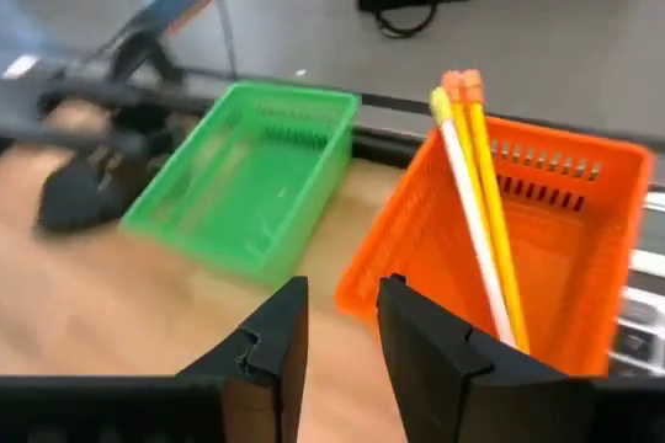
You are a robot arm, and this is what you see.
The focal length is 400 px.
If the gripper's shell got scuffed by the yellow pencil seen at <473, 81>, which side, right or left in the camera's view, would the scuff most likely be on? Return JSON. -> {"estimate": "right"}
Suppose the yellow pencil seen at <473, 81> stays put and the calculator seen at <659, 350> is blown away from it. Would the calculator seen at <659, 350> drift to the right in the photo? Return JSON. -> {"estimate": "yes"}
If you stood in front of the camera facing into its lens, which hand would be on the side of the calculator seen at <659, 350>: right or left? Return JSON. -> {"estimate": "left"}
